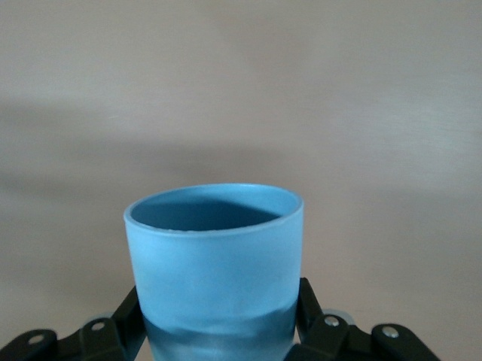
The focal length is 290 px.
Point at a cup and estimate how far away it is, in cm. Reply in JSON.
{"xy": [215, 248], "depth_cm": 10.7}
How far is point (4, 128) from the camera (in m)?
0.44
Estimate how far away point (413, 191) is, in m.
0.34
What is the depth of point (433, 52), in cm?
31.3
